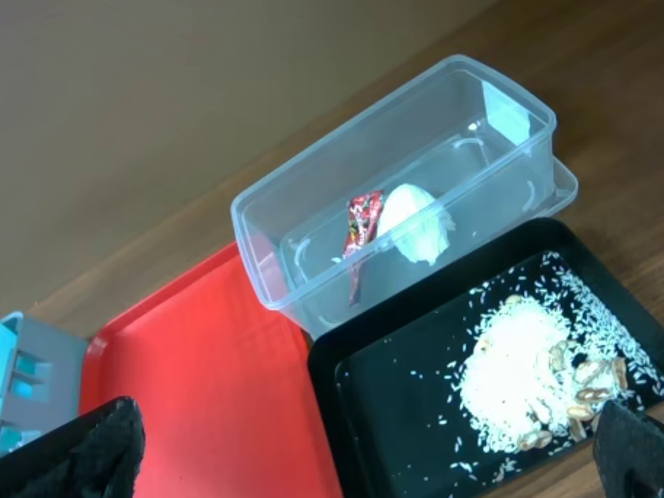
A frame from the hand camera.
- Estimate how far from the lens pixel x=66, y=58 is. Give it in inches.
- Pixel x=66, y=58 appears at a camera distance of 24.2 in.
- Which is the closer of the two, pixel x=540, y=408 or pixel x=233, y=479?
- In the comparison between pixel x=540, y=408 and pixel x=233, y=479, the closer to the camera is pixel x=540, y=408.
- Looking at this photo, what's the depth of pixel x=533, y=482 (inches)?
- The camera sees pixel x=533, y=482 at a depth of 13.2 in.
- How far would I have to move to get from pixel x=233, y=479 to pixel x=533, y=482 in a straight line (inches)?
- As the crow flies, pixel x=233, y=479 to pixel x=533, y=482 is 10.7 in.
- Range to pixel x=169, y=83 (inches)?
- Pixel x=169, y=83 appears at a camera distance of 26.3 in.
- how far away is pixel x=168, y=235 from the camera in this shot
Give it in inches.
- The camera is separated from pixel x=168, y=235 by 30.0 in.
